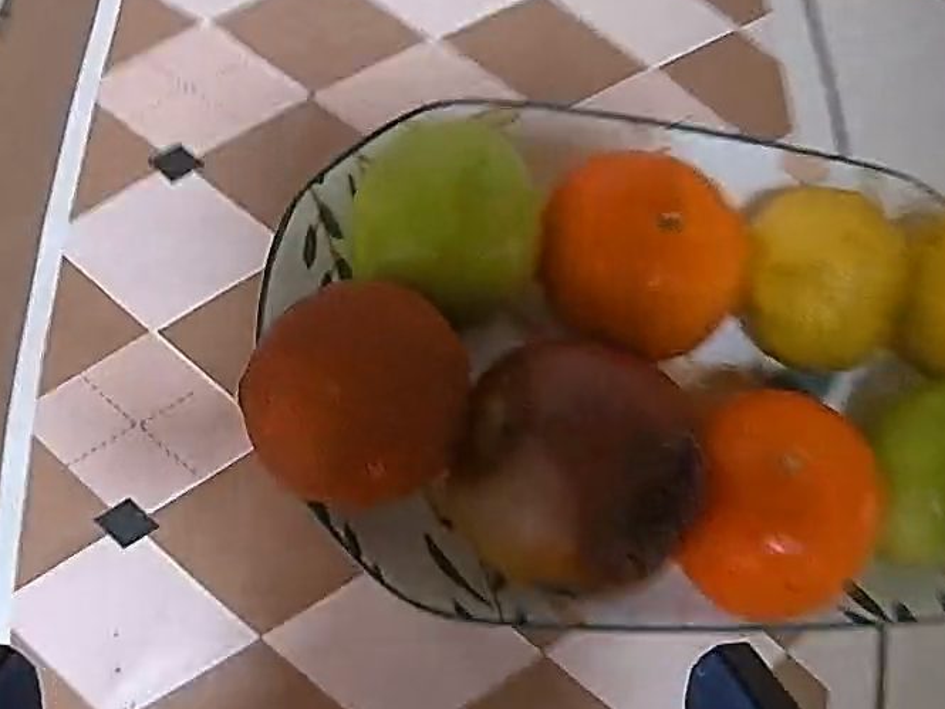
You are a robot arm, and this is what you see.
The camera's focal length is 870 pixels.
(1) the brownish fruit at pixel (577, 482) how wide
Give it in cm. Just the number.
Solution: 5.9
